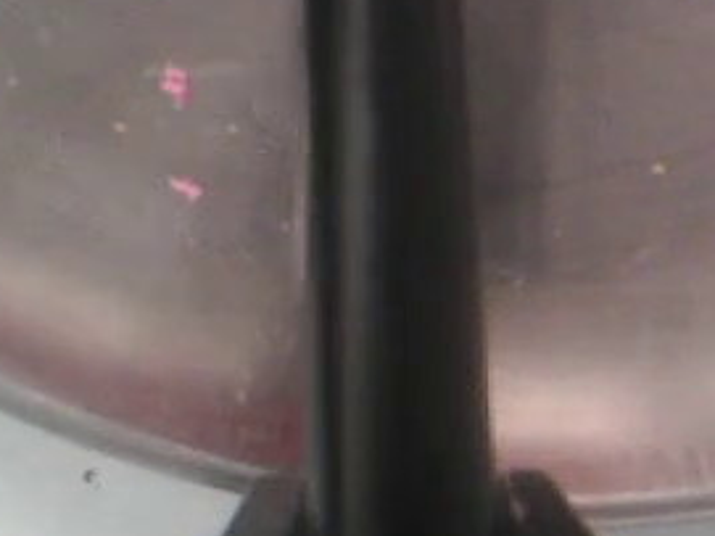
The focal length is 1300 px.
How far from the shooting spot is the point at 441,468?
0.12 metres

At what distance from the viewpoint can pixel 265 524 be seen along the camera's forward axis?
0.12m

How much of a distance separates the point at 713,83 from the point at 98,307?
7.1 cm

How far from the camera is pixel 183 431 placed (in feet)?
0.47

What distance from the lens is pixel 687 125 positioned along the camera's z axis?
0.457 ft

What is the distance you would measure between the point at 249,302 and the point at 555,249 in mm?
34

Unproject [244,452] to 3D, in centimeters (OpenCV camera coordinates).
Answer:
(-1.2, 2.0, 14.2)

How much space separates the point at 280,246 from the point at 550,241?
0.096ft

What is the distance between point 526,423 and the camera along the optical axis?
14.2 centimetres

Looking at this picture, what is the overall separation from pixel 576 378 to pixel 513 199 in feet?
0.07

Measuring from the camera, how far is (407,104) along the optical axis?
12.2 cm

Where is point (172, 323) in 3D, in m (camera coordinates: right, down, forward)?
(-0.020, 0.006, 0.143)

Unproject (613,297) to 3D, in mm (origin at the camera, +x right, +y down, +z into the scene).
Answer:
(28, 3, 141)

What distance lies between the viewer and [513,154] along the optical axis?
0.14m

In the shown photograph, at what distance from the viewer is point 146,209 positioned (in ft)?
0.47

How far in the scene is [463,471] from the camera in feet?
0.38

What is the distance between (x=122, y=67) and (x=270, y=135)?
0.057ft

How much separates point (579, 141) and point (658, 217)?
1.2cm
